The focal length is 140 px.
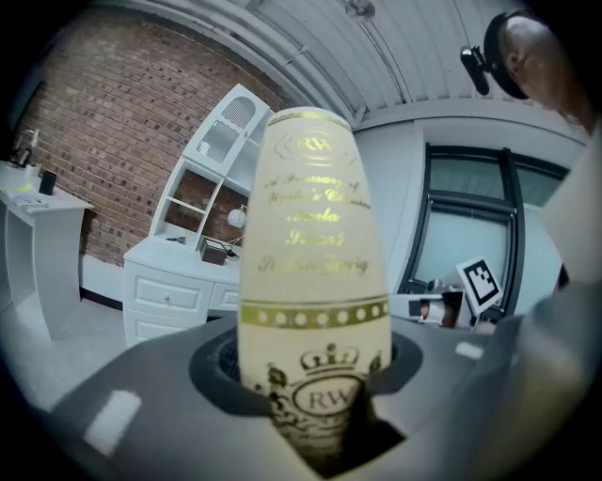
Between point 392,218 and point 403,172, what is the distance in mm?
467

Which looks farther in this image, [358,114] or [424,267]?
[358,114]

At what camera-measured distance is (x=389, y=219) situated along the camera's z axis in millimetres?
1021

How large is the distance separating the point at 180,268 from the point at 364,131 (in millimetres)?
2225

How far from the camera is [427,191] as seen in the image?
3.469 ft

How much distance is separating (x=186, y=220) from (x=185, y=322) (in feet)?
2.547

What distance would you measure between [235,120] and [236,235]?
2.980 ft

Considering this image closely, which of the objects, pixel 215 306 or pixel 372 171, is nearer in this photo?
pixel 215 306

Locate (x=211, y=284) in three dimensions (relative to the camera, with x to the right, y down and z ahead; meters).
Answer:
(-0.412, 0.199, 0.554)

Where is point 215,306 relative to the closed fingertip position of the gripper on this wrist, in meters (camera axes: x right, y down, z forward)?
(-0.428, 0.269, 0.470)

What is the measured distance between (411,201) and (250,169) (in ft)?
4.363

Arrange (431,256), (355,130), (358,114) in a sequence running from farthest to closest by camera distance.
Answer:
(355,130), (358,114), (431,256)

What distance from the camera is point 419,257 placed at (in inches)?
39.48

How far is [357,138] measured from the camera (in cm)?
151.6

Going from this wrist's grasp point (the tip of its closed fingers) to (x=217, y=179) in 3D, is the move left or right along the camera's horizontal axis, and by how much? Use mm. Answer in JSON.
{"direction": "left", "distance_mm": 588}

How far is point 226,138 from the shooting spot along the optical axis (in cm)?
72.1

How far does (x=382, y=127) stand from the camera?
131.1 cm

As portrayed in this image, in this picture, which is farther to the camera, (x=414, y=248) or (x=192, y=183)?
(x=414, y=248)

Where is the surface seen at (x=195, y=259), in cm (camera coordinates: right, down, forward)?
(-57.6, 10.7, 64.4)

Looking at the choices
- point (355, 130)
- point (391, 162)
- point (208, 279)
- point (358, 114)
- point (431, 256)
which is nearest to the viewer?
point (208, 279)

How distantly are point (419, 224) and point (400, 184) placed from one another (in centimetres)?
38.2

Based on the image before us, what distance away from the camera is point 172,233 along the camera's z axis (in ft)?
2.540

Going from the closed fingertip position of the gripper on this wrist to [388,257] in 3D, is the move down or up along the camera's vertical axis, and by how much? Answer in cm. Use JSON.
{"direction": "down", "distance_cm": 8.0}

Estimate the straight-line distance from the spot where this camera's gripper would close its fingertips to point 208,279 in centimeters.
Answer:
62.0

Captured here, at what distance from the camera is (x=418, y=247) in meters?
1.013

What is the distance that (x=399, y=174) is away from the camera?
41.67 inches

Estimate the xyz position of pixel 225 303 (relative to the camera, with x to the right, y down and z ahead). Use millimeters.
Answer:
(-384, 316, 611)
